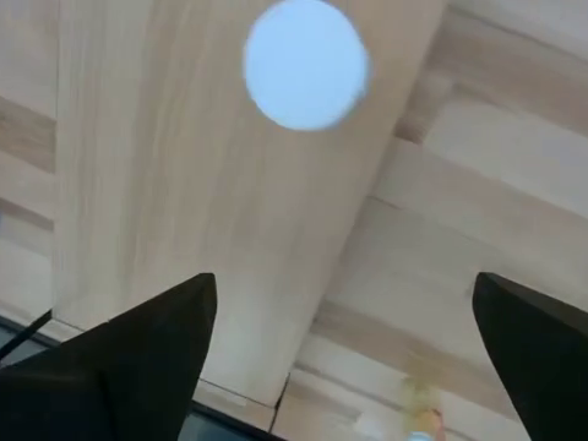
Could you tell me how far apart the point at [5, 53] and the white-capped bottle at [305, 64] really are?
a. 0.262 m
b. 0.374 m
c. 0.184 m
a.
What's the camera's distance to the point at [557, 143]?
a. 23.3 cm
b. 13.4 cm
a.
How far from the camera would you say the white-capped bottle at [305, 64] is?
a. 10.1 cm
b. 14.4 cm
b.
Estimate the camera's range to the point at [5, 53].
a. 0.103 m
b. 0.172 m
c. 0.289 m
c.
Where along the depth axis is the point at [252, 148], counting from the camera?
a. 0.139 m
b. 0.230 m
b.
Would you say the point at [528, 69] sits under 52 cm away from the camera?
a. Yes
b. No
a.
